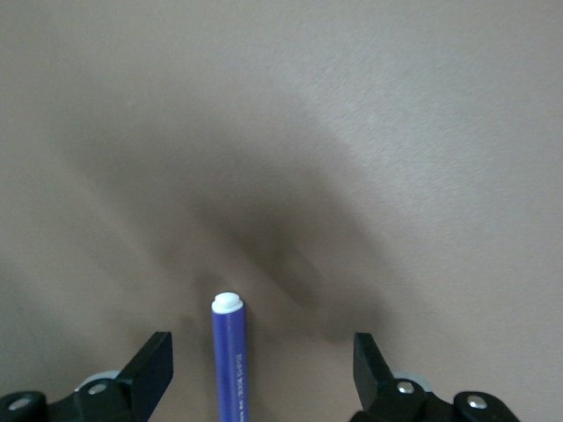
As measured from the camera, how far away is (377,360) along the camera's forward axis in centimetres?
12.6

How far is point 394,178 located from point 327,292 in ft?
0.204

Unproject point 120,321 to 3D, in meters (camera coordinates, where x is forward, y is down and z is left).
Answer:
(0.179, 0.056, 0.087)

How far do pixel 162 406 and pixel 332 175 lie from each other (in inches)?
6.13

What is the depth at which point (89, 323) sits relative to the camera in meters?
0.182

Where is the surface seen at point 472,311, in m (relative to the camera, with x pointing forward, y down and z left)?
(0.159, 0.046, -0.089)

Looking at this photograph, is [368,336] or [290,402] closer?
[368,336]

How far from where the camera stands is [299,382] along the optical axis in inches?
6.90

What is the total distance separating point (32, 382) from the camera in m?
0.192

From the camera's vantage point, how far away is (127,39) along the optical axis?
15.4 centimetres

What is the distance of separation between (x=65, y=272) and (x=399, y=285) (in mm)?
170

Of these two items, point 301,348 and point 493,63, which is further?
point 301,348

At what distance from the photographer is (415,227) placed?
15.5 cm

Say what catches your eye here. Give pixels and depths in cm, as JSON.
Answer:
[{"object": "purple pen", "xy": [230, 356], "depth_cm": 16.7}]

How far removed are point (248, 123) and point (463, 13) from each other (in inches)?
3.93

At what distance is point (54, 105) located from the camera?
16.2 cm

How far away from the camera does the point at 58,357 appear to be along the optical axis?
0.187m

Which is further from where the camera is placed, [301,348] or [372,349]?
[301,348]
